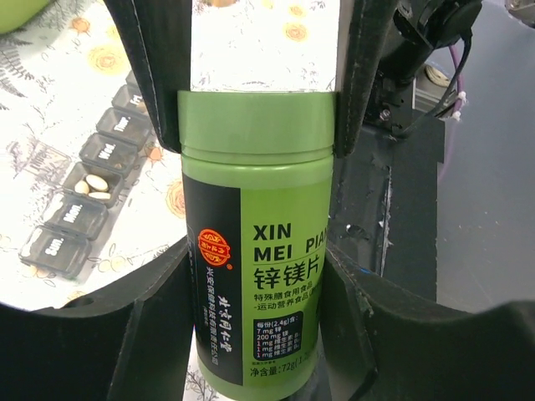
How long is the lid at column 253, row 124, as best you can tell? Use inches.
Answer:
1.7 in
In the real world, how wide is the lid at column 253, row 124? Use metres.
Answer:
0.017 m
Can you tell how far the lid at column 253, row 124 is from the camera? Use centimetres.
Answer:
8.1 cm
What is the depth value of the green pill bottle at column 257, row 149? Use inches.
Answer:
3.3 in
